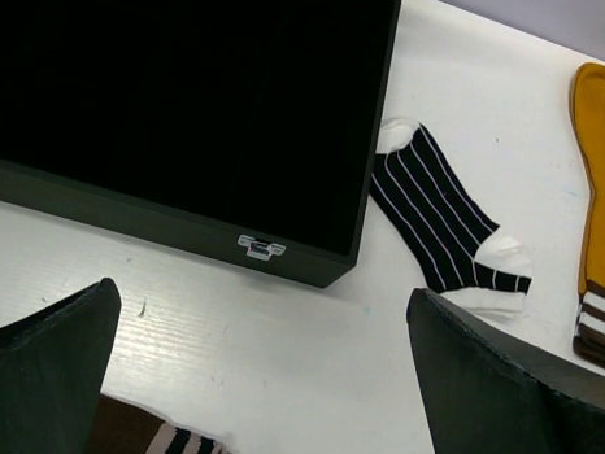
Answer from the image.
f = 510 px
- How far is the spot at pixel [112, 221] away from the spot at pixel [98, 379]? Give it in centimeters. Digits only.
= 24.7
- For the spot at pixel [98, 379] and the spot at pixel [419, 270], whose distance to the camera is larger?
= spot at pixel [419, 270]
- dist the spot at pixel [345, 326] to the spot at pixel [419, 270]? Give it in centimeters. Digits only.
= 8.4
